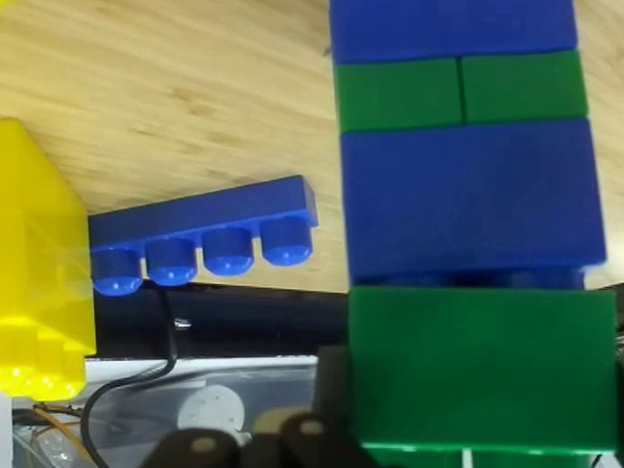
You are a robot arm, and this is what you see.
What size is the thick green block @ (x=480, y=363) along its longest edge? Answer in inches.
around 2.4 inches
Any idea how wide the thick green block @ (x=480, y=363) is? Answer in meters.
I'd put it at 0.036 meters.
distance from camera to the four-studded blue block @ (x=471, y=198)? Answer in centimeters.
That's 17.0 centimeters.
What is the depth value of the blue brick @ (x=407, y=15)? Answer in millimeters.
About 178 millimeters.
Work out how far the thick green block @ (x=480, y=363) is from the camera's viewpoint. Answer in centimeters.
Close to 15.0 centimeters.
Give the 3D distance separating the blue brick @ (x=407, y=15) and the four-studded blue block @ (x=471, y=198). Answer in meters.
They're about 0.053 meters apart.
